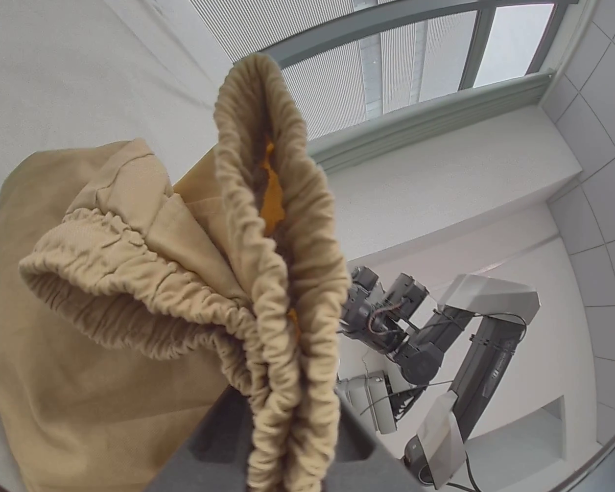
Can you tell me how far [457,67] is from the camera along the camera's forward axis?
1489 mm

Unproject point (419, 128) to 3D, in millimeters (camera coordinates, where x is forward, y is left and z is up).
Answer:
(1844, -916, 917)

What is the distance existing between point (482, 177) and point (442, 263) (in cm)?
100.5

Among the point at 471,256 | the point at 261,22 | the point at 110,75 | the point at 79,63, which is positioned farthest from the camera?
the point at 471,256

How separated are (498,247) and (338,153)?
207.4cm

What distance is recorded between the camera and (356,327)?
36.2 centimetres

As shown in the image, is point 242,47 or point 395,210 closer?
point 242,47

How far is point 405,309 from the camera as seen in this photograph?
36.2 centimetres

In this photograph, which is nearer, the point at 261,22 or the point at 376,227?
the point at 261,22

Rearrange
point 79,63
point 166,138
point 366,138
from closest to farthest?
point 79,63 < point 166,138 < point 366,138

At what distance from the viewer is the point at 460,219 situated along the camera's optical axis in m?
1.889

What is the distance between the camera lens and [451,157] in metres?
1.944

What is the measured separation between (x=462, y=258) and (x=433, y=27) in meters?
2.164

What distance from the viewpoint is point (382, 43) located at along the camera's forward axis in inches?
46.43

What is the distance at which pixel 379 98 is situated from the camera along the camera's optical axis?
158.3 centimetres

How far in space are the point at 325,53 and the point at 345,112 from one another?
1.663ft

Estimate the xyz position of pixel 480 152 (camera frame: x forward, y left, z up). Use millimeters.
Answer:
(1896, -1502, 772)

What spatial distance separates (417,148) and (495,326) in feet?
6.656

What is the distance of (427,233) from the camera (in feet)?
6.367

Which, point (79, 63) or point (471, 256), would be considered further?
point (471, 256)

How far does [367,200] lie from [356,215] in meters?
0.156

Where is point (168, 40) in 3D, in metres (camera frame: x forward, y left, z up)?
(0.404, 0.294, 0.456)

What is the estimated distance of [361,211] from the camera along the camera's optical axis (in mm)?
2030
